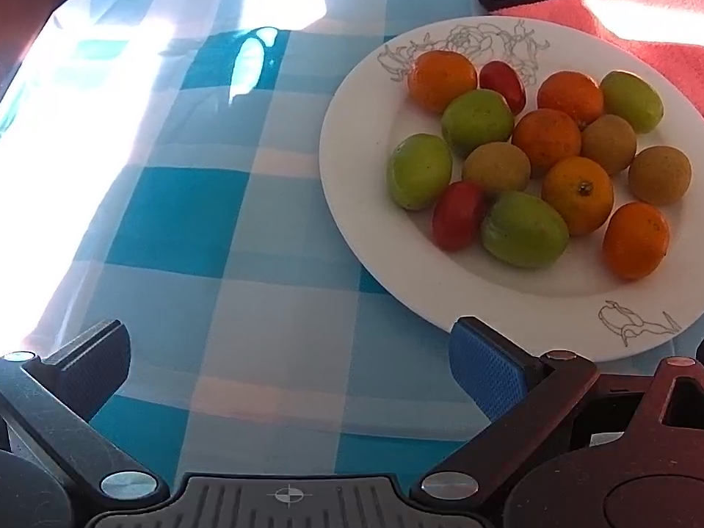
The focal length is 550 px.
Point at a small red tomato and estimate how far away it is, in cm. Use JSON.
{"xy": [459, 211], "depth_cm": 20.8}
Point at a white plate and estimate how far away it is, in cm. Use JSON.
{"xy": [573, 304], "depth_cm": 18.8}
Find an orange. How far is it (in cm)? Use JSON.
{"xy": [577, 185], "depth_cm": 19.6}
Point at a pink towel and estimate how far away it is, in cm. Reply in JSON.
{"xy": [655, 3], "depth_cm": 27.5}
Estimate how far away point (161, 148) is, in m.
0.277
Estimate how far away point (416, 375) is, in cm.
19.2
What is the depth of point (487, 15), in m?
0.325
